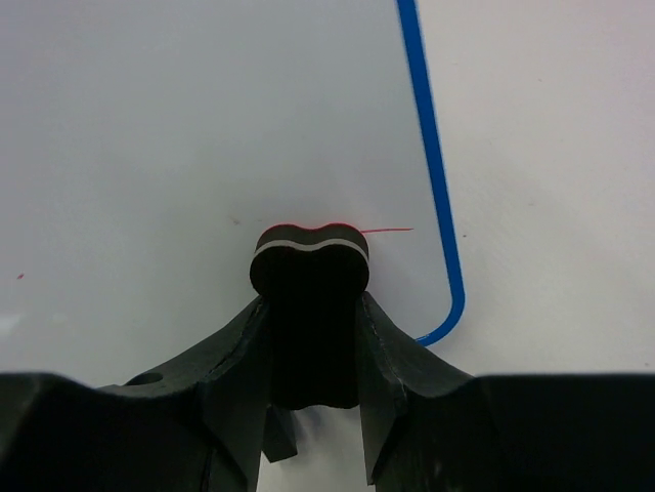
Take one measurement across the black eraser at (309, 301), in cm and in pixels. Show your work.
Real size ≈ 6.5 cm
Endpoints: (308, 229), (312, 404)
Size in pixels = √((312 − 308)² + (404 − 229)²) = 175 px
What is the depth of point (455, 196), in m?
0.22
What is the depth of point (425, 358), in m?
0.09
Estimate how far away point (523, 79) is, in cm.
24.7
